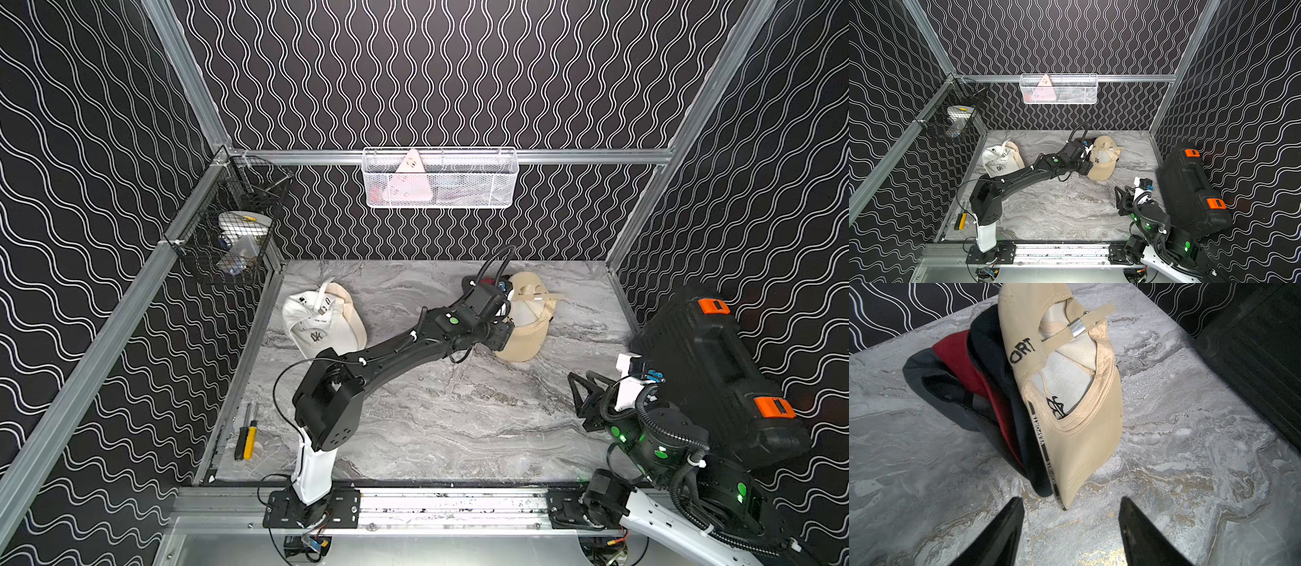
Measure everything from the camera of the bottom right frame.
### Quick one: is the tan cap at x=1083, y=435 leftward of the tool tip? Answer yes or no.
no

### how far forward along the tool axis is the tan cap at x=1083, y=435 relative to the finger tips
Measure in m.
~0.116m

